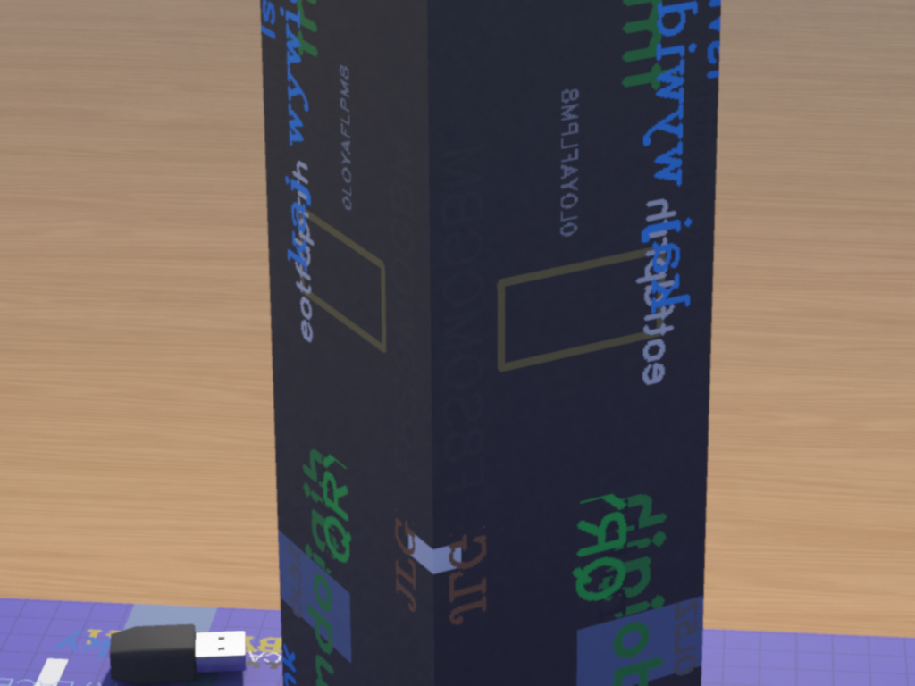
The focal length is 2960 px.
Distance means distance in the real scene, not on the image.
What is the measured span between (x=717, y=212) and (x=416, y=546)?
2.863 m

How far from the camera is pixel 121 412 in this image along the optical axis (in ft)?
9.578

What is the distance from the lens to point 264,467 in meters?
2.799

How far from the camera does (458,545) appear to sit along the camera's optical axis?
587 millimetres

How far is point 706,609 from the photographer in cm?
253.2

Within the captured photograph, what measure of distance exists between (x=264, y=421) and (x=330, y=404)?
2.290m

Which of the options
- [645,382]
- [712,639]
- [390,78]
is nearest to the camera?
[390,78]

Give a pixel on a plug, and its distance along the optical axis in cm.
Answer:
[173,654], 70.4 cm

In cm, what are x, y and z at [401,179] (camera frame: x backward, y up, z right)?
(-56.4, 3.1, -1.1)

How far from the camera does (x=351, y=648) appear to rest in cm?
63.0

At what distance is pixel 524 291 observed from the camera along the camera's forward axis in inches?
22.58

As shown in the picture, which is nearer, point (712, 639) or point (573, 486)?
point (573, 486)

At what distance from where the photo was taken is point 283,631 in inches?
26.04

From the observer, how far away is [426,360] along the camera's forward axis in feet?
1.870

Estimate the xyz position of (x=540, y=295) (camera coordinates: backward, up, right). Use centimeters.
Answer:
(-57.6, 0.9, 1.6)

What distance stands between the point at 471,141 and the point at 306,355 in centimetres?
8.4

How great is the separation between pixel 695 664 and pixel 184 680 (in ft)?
0.459

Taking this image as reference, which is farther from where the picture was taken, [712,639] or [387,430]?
[712,639]
